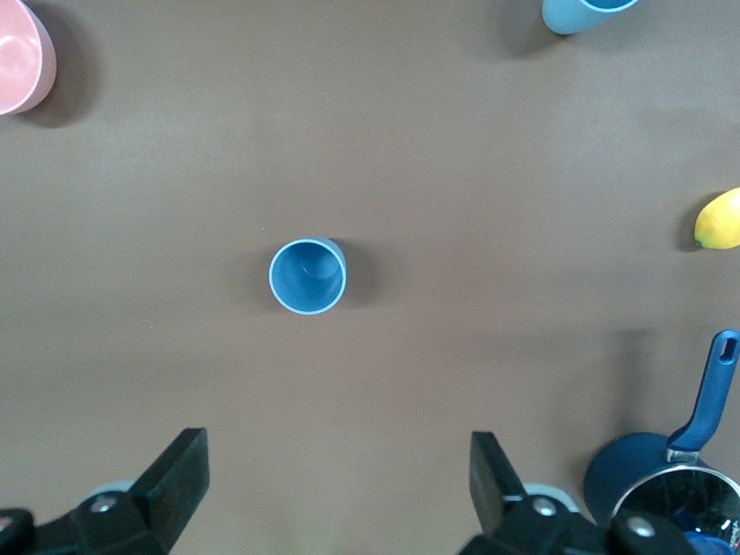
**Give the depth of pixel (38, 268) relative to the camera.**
56.9 centimeters

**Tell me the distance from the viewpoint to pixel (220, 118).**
52.4 centimeters

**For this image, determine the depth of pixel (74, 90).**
52.0 centimeters

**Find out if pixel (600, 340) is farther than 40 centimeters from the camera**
yes

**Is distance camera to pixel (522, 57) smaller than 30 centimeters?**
no

